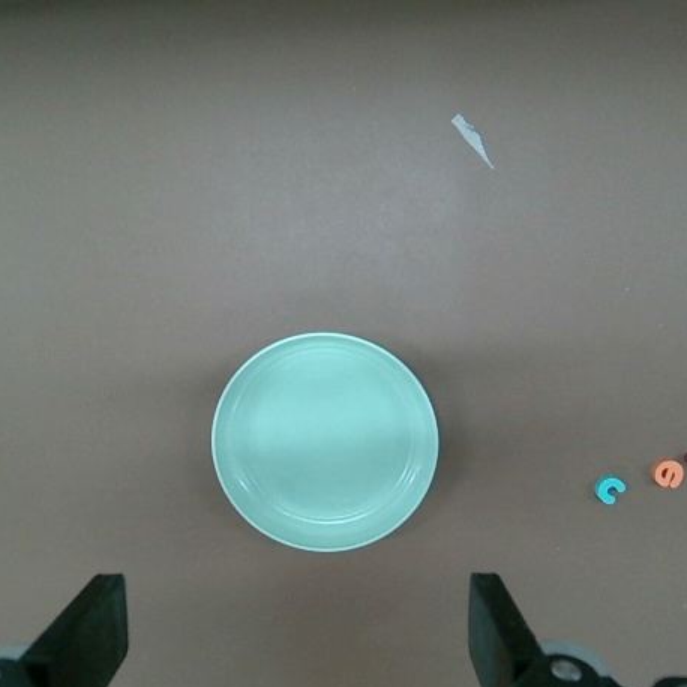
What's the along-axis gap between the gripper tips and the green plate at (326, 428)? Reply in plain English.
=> Looks like 360mm.
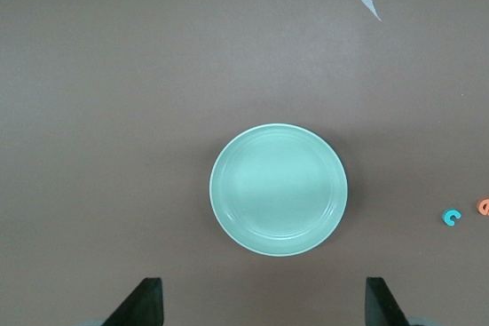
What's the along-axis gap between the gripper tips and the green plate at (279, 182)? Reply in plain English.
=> Looks like 347mm.
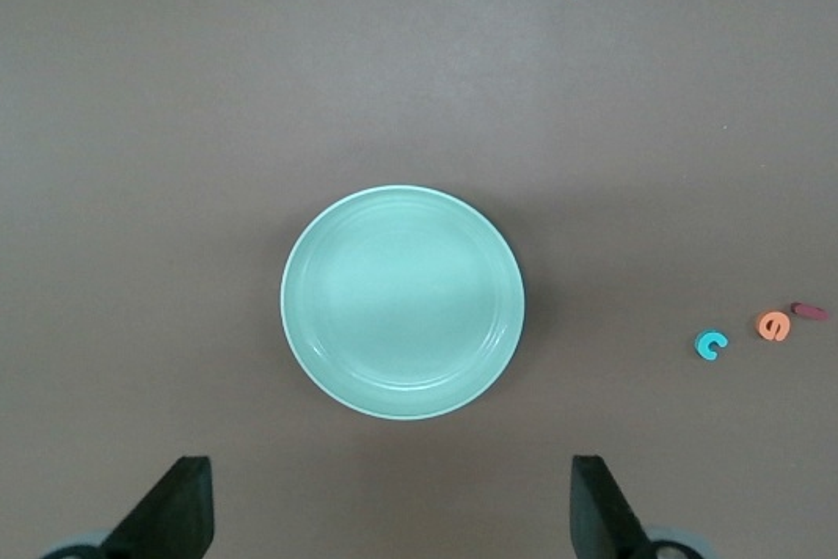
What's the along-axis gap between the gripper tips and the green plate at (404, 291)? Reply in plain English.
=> Looks like 347mm.
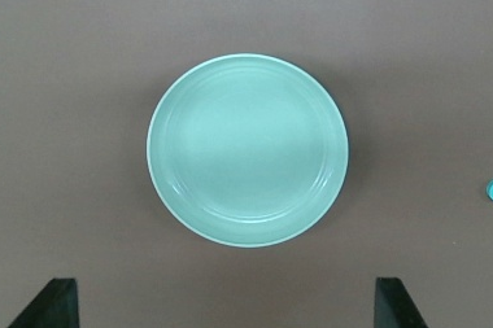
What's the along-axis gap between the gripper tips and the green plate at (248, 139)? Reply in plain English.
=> Looks like 348mm.
